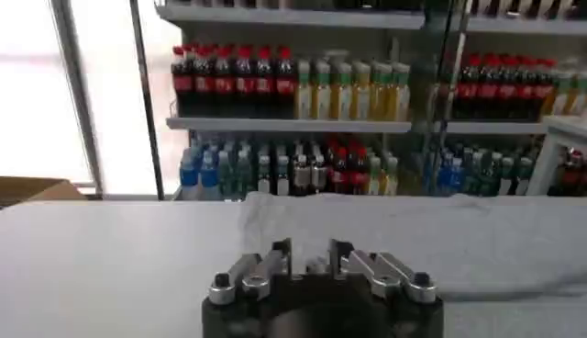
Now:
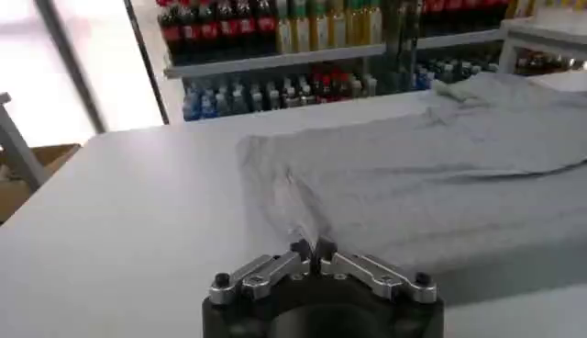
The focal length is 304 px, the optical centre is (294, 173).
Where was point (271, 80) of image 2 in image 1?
[282, 143]
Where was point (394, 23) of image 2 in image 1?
[423, 103]
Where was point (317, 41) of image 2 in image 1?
[338, 111]
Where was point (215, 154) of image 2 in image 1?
[166, 279]
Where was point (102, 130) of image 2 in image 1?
[96, 169]
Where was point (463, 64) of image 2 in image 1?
[493, 154]
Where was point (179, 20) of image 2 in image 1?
[193, 71]
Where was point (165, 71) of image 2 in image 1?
[169, 121]
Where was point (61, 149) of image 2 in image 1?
[47, 182]
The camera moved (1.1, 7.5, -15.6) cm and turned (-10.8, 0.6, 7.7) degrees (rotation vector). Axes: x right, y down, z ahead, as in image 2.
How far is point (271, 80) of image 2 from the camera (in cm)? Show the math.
Match in image 1: (282, 143)
Lens distortion: small
Without the rotation = (282, 143) rotated by (10.8, -0.6, -7.7) degrees = (270, 86)
Parallax in y = 86 - 80 = 6 px, too small to triangulate
Depth by eye: about 143.6 cm
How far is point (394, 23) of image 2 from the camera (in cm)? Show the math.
Match in image 1: (423, 103)
Lens distortion: small
Without the rotation = (423, 103) rotated by (10.8, -0.6, -7.7) degrees = (413, 22)
Parallax in x = 413 - 394 = 19 px
Pixels from centre = 413 - 294 = 119 px
Depth = (focal length * move right - pixels from centre * move ahead) / parallax = (304 * 1.1 - 119 * (-15.6)) / 19 = (334.4 - (-1856.4)) / 19 = 2190.8 / 19 = 115.3 cm
